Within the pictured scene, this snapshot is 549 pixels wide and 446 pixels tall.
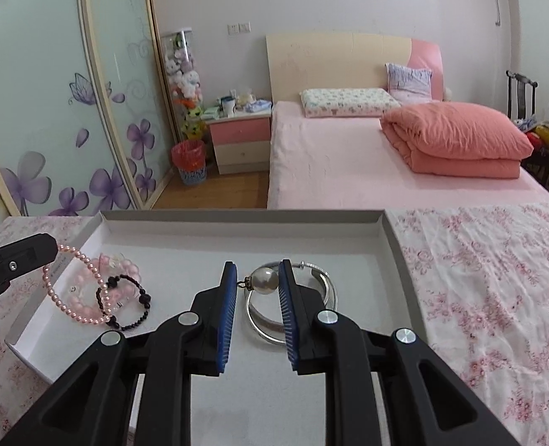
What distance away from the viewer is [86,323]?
17.9 cm

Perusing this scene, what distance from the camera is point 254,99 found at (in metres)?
1.83

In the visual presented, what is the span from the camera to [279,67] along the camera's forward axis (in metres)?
1.71

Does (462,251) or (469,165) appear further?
(469,165)

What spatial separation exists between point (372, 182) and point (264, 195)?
0.89 m

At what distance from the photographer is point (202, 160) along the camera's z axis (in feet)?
6.00

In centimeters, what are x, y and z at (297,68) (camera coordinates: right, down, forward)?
(19.5, -116.4, 170.7)

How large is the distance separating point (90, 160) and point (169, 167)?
92.5 cm

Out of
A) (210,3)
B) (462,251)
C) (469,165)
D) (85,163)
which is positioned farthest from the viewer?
(210,3)

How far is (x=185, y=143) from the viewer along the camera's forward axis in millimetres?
1860

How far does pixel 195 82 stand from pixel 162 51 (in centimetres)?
41.9

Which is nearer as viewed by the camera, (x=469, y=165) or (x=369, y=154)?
(x=469, y=165)

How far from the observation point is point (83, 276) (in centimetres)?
21.5

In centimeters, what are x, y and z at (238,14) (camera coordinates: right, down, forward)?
(-25.1, -159.5, 149.5)

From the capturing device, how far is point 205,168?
1.92 metres

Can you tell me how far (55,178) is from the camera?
2.769ft

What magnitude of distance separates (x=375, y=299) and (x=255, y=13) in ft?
6.93

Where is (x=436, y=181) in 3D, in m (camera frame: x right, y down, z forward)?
(0.663, -0.156, 0.893)

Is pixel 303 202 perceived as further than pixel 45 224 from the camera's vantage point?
Yes

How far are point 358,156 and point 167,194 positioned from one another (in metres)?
1.41

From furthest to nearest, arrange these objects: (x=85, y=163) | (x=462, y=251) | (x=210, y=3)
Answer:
(x=210, y=3) → (x=85, y=163) → (x=462, y=251)

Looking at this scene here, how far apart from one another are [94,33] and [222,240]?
1.51 metres

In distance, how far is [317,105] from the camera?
1.49 m
